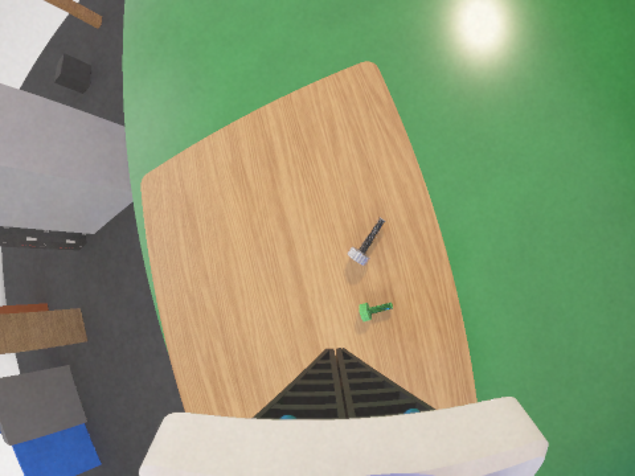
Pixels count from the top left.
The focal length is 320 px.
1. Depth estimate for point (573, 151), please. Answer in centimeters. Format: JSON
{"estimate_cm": 16.5}
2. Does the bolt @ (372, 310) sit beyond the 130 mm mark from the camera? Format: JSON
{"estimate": true}
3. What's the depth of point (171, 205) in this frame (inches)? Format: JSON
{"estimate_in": 11.1}
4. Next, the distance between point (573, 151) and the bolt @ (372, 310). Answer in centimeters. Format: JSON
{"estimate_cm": 18.2}
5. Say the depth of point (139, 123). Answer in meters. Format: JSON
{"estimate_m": 0.317}
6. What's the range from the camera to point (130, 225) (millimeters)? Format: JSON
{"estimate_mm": 1520}
